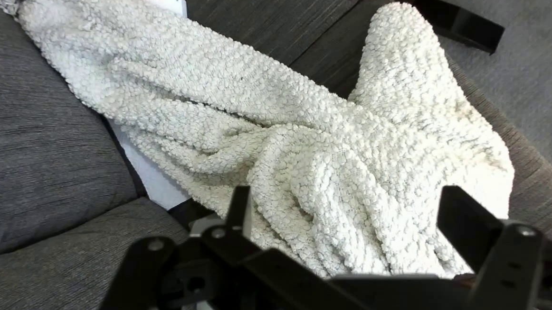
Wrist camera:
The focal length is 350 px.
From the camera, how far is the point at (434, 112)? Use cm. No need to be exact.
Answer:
About 54 centimetres
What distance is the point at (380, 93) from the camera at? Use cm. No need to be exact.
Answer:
About 56 centimetres
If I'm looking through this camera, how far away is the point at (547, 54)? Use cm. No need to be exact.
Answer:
About 103 centimetres
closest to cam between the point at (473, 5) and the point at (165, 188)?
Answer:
The point at (165, 188)
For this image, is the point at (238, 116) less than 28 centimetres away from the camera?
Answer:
No
